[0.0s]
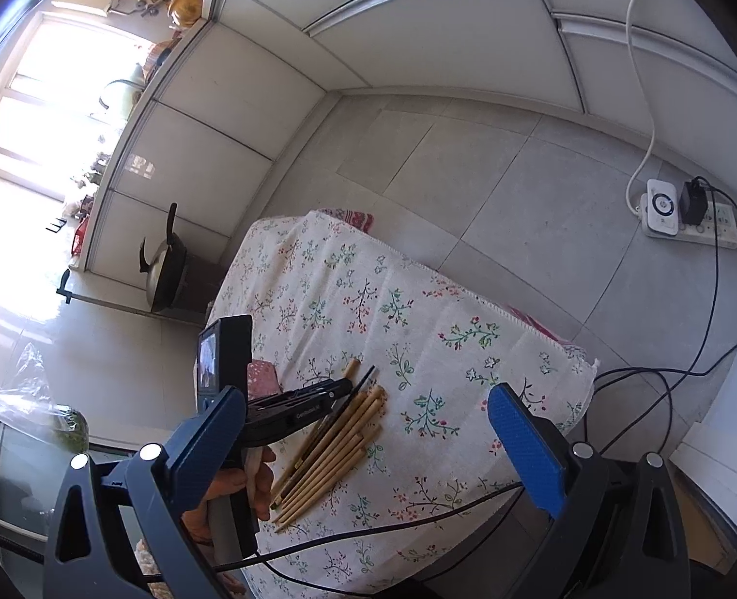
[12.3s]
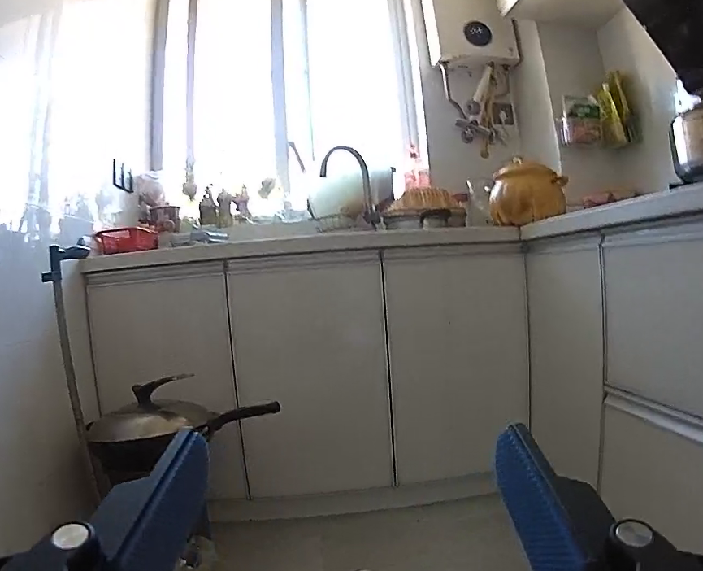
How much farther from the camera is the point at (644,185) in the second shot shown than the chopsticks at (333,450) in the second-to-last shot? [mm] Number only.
1174
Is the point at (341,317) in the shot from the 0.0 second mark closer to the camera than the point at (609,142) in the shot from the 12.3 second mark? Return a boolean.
True
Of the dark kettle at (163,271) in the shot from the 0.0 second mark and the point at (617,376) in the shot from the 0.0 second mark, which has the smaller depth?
point at (617,376) in the shot from the 0.0 second mark
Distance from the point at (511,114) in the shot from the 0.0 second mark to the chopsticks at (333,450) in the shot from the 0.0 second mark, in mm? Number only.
759
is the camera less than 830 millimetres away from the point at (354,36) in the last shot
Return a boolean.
False
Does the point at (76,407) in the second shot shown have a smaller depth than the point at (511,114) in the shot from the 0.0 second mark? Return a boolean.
False
